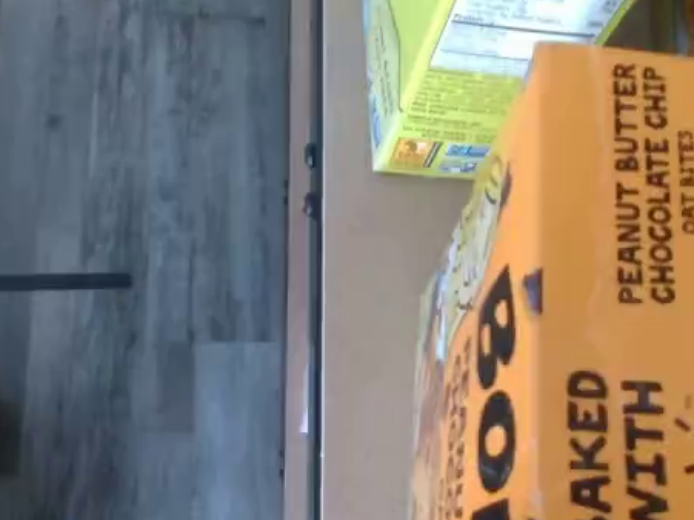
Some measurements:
the surface at (473, 294) camera range (inches): 7.8
the surface at (368, 385) depth from viewpoint (inches): 11.7
the surface at (240, 276) camera depth (inches): 41.6
farther from viewpoint the surface at (106, 26) vs the surface at (619, 143): surface at (106, 26)
nearest to cam (the surface at (600, 353)|the surface at (28, 260)): surface at (600, 353)
line length the surface at (240, 276) to the surface at (106, 26) (inches): 14.0
